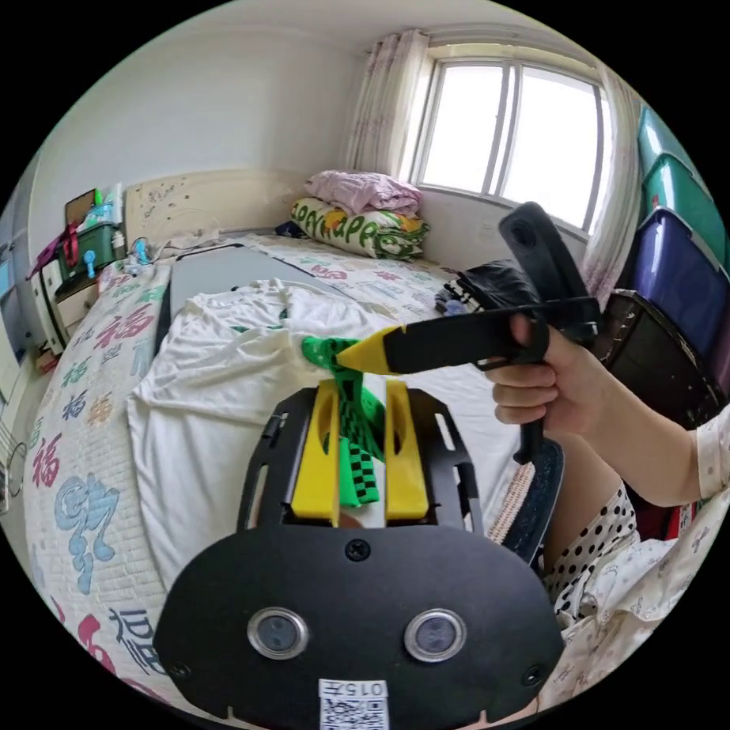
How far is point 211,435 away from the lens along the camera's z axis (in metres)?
0.31

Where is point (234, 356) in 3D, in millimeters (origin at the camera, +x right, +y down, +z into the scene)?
(-303, -23, 467)

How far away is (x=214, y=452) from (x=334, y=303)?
0.59 m

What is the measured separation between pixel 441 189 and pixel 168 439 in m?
2.51

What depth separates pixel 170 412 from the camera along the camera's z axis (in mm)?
325

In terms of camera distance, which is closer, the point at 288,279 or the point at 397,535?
the point at 397,535

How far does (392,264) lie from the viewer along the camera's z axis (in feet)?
5.39

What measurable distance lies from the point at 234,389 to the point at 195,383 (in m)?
0.10

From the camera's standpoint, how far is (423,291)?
3.823ft

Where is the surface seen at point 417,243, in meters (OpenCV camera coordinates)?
(0.500, -1.170, 1.933)

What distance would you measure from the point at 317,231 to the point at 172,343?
187.7 cm

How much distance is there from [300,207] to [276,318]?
2096 mm

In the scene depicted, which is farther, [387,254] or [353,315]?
[387,254]

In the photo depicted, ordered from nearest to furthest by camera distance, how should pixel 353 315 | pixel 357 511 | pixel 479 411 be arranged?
pixel 357 511 → pixel 479 411 → pixel 353 315

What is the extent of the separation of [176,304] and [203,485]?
29.94 inches

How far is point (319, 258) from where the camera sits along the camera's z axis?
4.684ft

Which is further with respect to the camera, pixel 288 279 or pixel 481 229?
pixel 481 229

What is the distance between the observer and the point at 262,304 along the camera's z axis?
0.68m

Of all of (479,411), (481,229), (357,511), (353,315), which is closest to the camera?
(357,511)

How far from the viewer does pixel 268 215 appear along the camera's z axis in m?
2.23

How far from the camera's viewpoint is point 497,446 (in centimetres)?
38.7

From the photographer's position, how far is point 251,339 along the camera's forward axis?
503mm

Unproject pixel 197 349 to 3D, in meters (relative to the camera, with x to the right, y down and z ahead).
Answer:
(-0.423, -0.045, 0.468)
